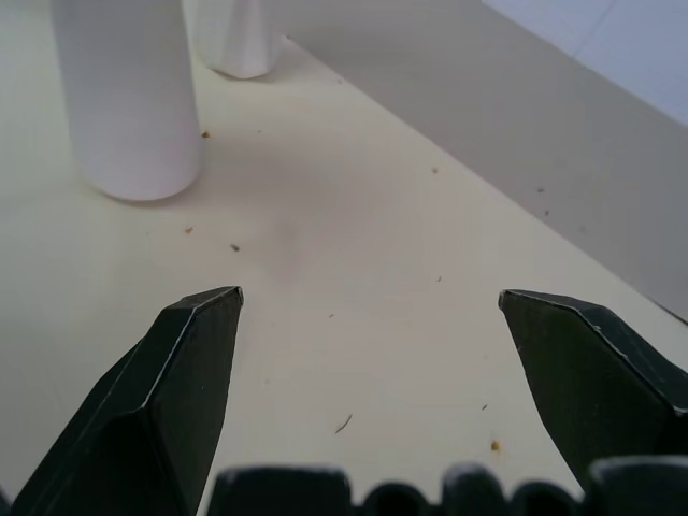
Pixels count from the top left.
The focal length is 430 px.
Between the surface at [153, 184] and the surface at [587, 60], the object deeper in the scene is the surface at [587, 60].
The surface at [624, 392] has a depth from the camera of 0.064 meters.
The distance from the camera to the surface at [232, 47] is 0.373 meters.
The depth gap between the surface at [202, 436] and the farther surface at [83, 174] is 0.218 meters.
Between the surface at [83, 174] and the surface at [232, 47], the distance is 0.172 meters.
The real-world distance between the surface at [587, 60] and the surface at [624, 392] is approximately 0.727 meters.
